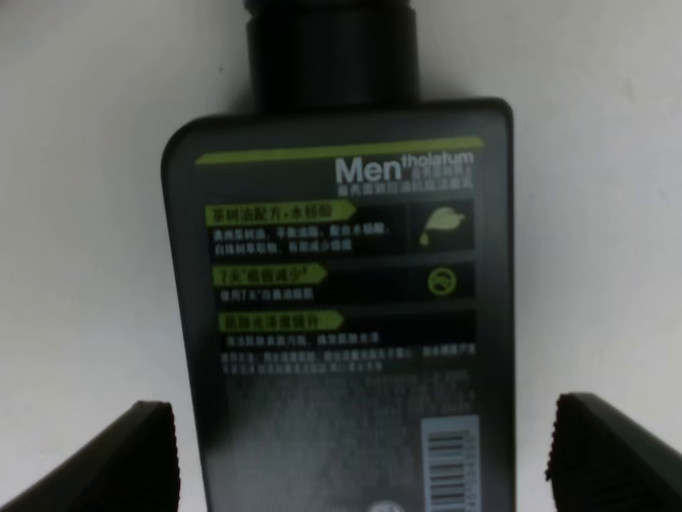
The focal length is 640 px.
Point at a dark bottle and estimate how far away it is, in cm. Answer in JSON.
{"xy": [339, 218], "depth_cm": 10.9}
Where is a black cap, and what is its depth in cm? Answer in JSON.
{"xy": [323, 53], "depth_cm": 11.0}
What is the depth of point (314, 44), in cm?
11.0
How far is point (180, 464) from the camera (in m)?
0.095
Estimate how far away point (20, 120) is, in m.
0.145
